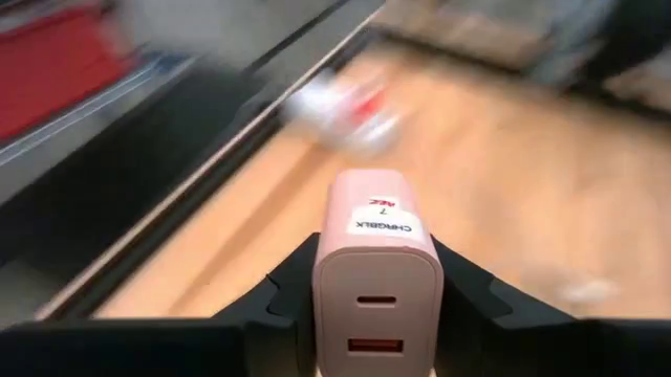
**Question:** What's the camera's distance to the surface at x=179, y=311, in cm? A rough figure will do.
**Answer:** 31 centimetres

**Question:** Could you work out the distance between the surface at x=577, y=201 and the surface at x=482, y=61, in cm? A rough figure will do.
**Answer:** 30 centimetres

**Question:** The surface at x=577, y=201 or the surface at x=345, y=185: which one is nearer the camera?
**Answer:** The surface at x=345, y=185

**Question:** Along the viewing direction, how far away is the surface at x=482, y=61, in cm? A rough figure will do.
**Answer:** 59 centimetres

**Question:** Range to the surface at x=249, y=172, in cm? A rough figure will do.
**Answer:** 42 centimetres

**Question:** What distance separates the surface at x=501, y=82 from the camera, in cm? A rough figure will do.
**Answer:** 56 centimetres

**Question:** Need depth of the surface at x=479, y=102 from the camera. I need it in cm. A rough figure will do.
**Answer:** 53 centimetres

